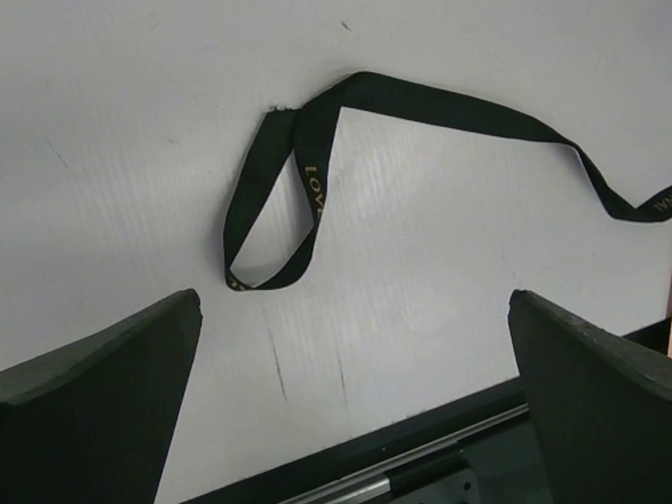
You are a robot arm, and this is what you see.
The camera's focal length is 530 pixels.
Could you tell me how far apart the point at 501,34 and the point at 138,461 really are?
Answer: ~14.0 inches
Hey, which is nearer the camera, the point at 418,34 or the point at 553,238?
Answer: That's the point at 418,34.
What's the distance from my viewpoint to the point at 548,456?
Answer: 4.6 inches.
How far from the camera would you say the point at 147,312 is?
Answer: It's 5.0 inches away.
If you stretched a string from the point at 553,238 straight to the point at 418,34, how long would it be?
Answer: Somewhere around 7.3 inches.
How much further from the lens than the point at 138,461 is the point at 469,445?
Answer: My estimate is 11.2 inches.
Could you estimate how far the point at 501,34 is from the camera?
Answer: Looks like 14.2 inches.
